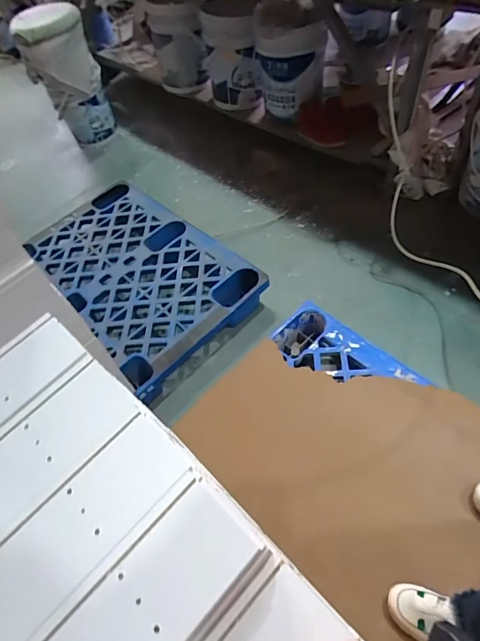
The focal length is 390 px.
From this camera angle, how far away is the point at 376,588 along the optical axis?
87.6cm

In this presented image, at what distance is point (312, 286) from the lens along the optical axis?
1567mm

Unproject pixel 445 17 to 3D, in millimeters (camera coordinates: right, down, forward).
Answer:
(578, -851, 1109)

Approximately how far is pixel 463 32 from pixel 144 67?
1.63m

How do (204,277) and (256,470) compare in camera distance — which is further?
(204,277)

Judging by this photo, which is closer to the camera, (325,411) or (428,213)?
(325,411)

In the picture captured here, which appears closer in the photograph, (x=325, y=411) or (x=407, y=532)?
(x=407, y=532)

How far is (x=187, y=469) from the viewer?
483 mm

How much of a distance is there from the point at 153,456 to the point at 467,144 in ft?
4.77

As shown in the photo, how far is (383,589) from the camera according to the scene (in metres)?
0.87

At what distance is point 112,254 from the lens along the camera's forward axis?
5.144 ft

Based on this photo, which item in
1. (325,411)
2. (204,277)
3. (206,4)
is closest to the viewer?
(325,411)

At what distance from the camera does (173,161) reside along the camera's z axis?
2027 mm

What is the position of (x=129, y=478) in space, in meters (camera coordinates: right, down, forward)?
(-0.137, 0.195, 0.488)

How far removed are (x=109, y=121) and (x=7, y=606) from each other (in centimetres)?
228.7

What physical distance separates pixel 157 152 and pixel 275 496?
5.890ft

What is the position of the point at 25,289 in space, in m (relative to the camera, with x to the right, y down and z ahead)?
(-0.416, -0.061, 0.767)

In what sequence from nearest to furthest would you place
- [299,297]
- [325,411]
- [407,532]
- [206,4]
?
1. [407,532]
2. [325,411]
3. [299,297]
4. [206,4]

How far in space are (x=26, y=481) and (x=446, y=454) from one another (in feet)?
3.13

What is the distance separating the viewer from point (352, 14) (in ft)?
5.93

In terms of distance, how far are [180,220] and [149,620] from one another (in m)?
1.43

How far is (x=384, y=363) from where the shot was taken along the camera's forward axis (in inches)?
46.02

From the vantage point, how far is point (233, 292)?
142.8 centimetres
